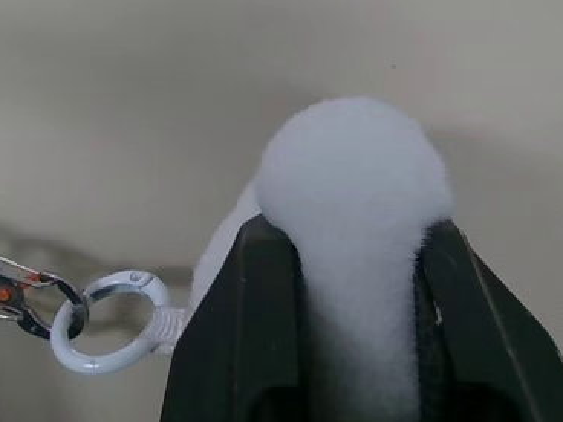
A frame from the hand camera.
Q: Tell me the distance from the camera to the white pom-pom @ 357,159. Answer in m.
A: 0.077 m
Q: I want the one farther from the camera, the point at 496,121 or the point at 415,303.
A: The point at 496,121
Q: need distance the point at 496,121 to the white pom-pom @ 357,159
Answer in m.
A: 0.050 m
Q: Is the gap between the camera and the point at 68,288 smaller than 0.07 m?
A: No
